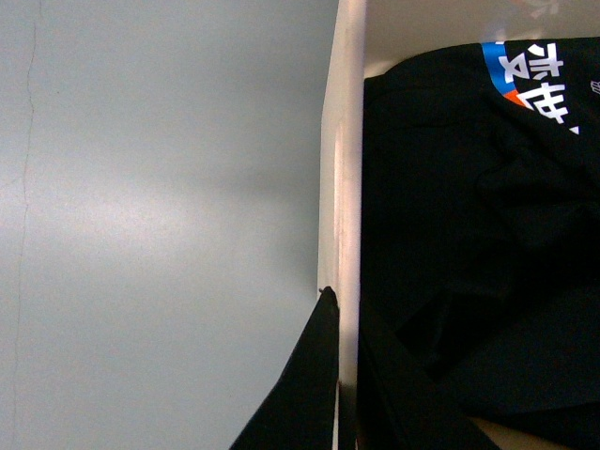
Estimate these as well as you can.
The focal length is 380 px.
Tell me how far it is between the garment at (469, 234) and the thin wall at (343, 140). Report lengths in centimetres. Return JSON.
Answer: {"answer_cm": 19.0}
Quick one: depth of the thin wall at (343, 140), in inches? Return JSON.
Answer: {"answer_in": 3.0}
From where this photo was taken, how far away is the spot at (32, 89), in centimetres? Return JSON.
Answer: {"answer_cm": 27.8}
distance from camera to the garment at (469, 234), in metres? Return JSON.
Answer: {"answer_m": 0.236}
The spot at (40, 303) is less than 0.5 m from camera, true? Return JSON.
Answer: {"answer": true}
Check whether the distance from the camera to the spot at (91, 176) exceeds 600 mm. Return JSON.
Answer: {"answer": false}
